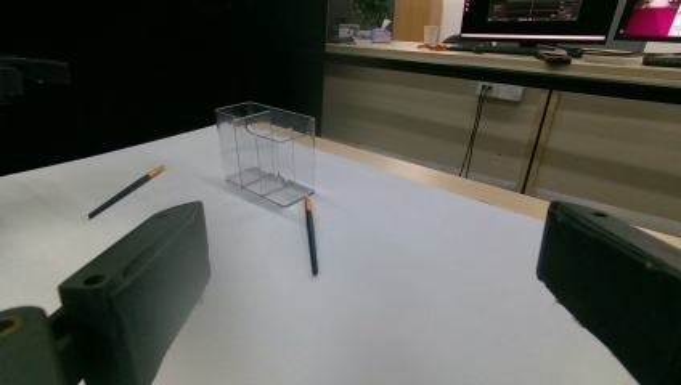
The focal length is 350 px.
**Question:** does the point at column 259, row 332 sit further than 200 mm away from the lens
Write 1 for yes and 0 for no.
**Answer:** 1

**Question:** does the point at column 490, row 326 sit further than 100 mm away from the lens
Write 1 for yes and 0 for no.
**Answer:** 1

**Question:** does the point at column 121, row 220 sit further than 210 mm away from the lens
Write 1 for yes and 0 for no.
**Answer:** 1

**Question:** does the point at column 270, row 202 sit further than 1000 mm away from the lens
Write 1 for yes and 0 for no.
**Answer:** 0

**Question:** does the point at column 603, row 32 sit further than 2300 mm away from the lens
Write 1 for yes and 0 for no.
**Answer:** 0

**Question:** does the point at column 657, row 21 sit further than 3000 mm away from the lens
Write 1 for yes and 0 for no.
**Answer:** 0

